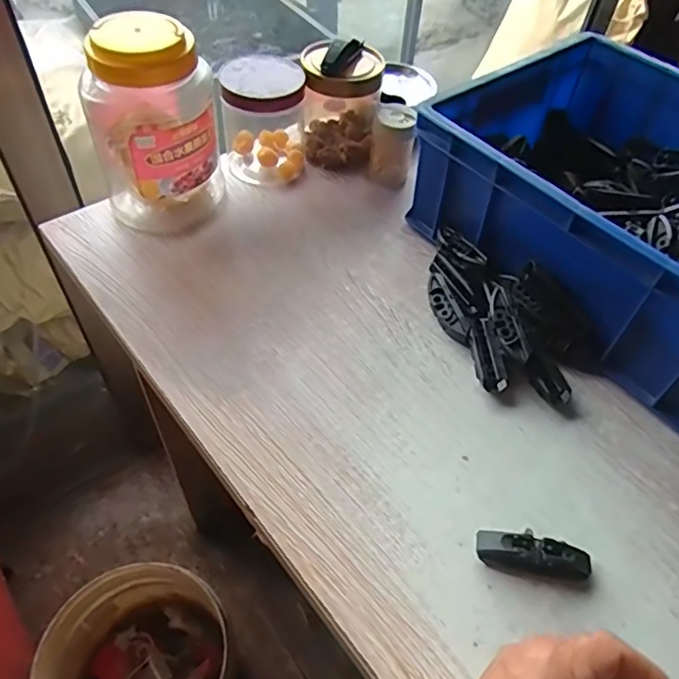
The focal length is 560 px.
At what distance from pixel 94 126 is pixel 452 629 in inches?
19.47

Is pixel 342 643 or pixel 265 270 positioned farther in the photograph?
pixel 265 270

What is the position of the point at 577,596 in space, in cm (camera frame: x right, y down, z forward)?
(15.3, 16.5, 36.1)

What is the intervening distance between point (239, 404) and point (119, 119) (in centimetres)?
29.1

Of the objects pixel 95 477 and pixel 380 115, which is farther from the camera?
pixel 95 477

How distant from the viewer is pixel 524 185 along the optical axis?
0.437 m

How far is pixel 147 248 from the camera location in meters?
0.541

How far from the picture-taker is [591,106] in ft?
2.012

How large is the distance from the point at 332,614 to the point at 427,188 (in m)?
0.374

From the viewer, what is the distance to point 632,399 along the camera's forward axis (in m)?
0.455

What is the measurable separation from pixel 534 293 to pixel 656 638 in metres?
0.257

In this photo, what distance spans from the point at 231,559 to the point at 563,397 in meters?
0.842

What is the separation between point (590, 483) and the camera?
410 millimetres

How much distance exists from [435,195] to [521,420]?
220 mm

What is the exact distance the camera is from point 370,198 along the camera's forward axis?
2.011 ft

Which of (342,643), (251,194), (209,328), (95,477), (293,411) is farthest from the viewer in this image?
(95,477)

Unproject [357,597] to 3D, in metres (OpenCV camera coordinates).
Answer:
(0.011, 0.162, 0.354)

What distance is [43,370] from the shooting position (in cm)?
118.9

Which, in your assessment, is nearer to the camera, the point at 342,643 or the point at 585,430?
the point at 342,643

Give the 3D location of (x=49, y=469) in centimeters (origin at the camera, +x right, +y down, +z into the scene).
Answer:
(-58.7, 26.2, 113.4)

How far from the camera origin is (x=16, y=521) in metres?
1.086

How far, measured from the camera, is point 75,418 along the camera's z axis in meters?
1.167

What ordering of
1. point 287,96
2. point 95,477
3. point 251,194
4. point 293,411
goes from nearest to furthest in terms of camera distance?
point 293,411 → point 287,96 → point 251,194 → point 95,477
